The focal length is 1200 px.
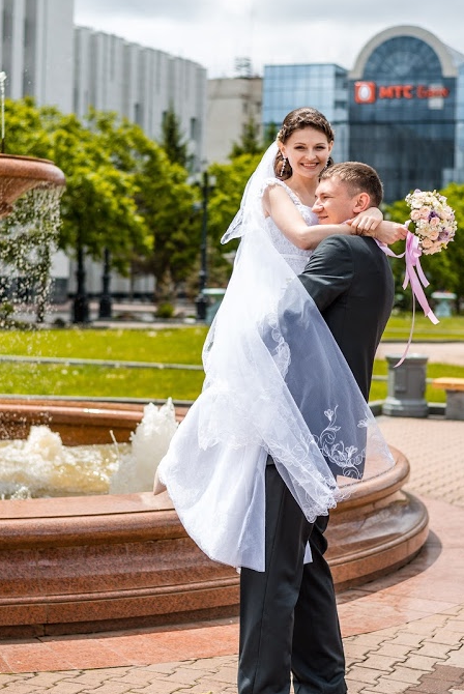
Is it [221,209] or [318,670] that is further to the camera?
[221,209]

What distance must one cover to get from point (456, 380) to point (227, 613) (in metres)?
11.0

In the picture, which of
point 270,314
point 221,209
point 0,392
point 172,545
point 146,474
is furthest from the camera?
point 221,209

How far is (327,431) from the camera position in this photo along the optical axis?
4.48m

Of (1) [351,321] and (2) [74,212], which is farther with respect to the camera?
(2) [74,212]

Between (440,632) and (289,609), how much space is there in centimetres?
193

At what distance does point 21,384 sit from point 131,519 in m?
13.8

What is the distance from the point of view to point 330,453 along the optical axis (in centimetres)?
448

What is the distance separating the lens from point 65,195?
131 ft

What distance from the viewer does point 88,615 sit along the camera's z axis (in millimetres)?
5823

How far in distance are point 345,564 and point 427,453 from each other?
21.3 ft

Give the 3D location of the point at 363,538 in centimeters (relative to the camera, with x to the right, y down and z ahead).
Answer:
(78, 113, 715)

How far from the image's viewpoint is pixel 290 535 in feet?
14.5

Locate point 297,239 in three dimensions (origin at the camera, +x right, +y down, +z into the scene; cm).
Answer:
(25, -40, 449)

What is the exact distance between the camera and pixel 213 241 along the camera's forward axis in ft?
190

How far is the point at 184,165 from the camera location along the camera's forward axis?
259ft

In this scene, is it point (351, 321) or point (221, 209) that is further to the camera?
point (221, 209)

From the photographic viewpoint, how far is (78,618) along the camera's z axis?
5804mm

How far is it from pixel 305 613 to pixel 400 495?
3656 millimetres

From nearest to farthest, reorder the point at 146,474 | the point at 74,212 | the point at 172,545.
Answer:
the point at 172,545 → the point at 146,474 → the point at 74,212

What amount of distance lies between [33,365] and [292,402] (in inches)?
742

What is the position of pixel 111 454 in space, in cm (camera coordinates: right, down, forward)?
(-105, 93, 1051)

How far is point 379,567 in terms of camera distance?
7205 millimetres
